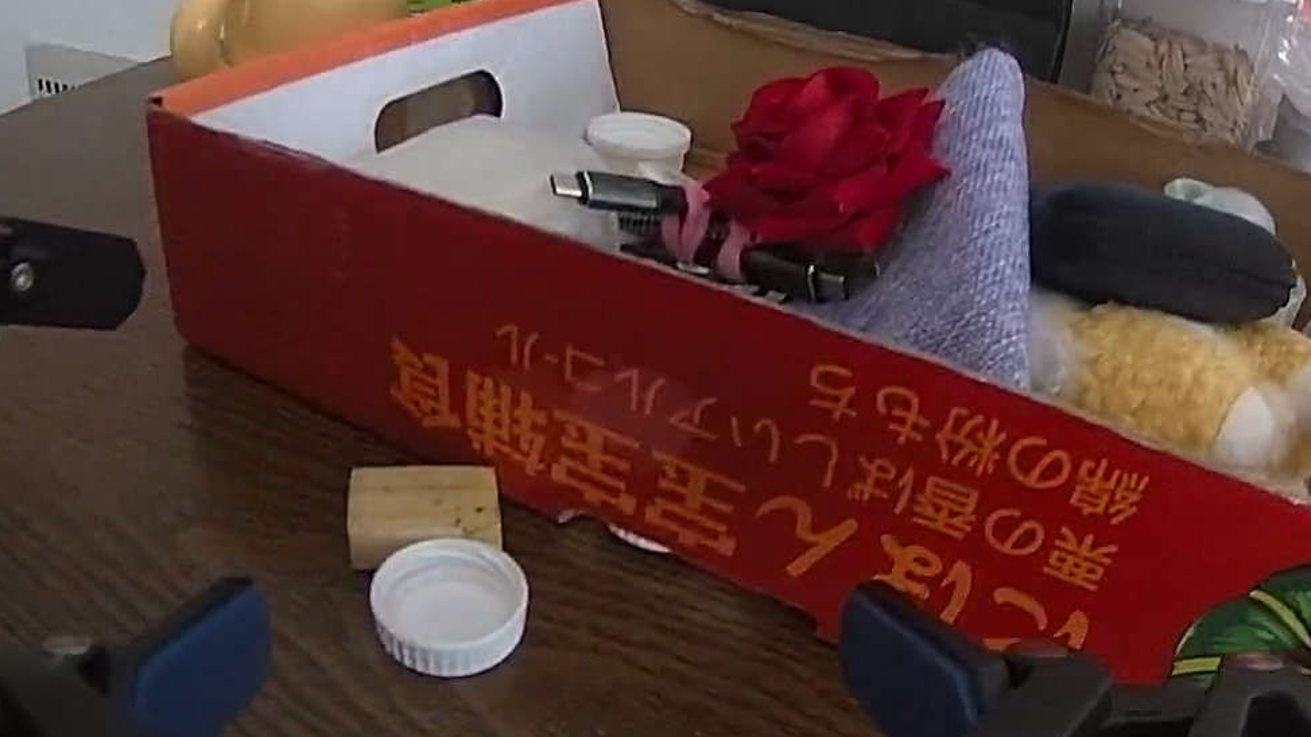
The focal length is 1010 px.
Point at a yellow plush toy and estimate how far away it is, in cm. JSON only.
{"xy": [1249, 402], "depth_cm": 16.7}
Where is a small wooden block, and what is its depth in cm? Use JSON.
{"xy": [396, 504], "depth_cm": 20.3}
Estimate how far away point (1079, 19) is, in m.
0.505
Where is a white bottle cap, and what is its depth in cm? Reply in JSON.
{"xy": [449, 602], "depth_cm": 18.7}
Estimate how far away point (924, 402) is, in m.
0.150
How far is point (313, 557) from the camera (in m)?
0.205
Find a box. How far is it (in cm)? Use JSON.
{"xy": [794, 456], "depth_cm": 16.9}
